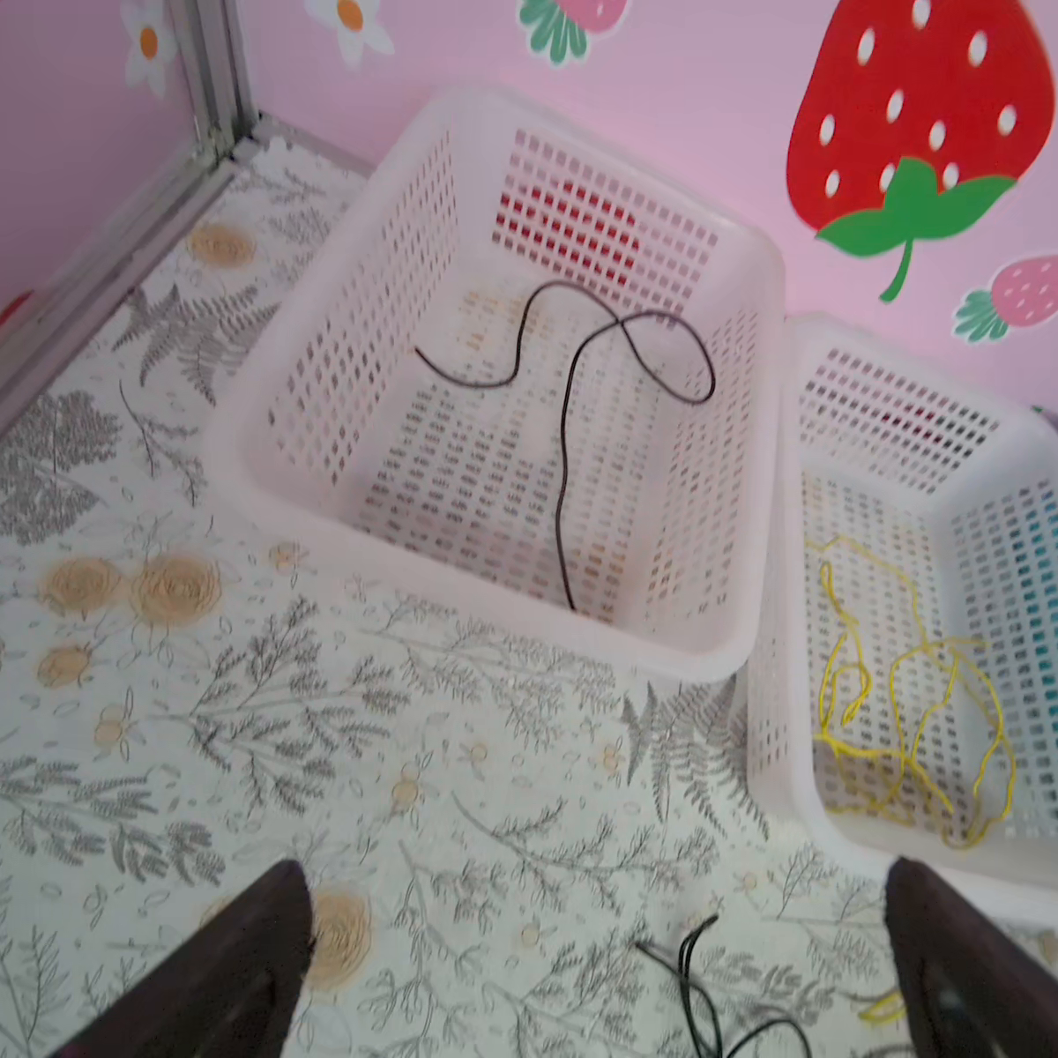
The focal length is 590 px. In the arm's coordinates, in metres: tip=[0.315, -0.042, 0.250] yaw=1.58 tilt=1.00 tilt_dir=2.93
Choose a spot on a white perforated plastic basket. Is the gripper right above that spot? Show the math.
White perforated plastic basket: at (372, 460)
Going straight down, the gripper lands at: (436, 904)
Gap right in the image ~ -0.070 m
Gap up in the image ~ 0.229 m
Image right, in the arm's axes = (cos(yaw), sin(yaw)) = (cos(1.58), sin(1.58)) = (-0.009, 1.000)
Image up, in the arm's axes = (-sin(yaw), cos(yaw)) = (-1.000, -0.009)
Move = gap right * image right + gap up * image up = -0.070 * (-0.009, 1.000) + 0.229 * (-1.000, -0.009) = (-0.228, -0.072) m
Target = tip + move = (0.315, -0.042) + (-0.228, -0.072) = (0.087, -0.114) m
Distance to move = sqrt((-0.228)**2 + (-0.072)**2) = 0.239 m
Lined up (within 0.02 m)? 0.239 >= 0.02, so no
